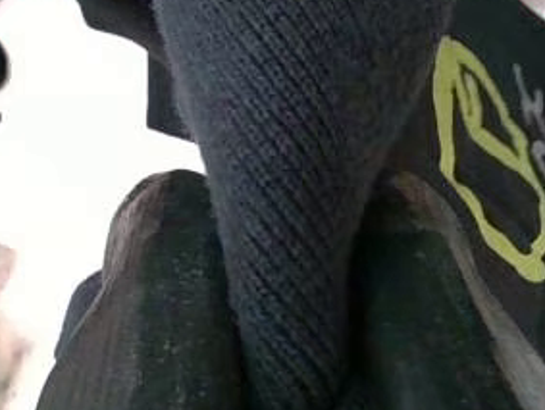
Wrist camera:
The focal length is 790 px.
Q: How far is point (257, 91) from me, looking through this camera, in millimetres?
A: Point (257, 91) sits about 61 mm away.
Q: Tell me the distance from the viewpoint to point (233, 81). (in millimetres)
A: Roughly 61 mm.
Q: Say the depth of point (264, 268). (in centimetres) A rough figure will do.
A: Somewhere near 6 cm.
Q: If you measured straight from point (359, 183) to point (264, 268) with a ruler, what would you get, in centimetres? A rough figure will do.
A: About 1 cm apart.
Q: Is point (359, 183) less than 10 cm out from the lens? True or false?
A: true
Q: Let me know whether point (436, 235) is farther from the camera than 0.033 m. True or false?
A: true
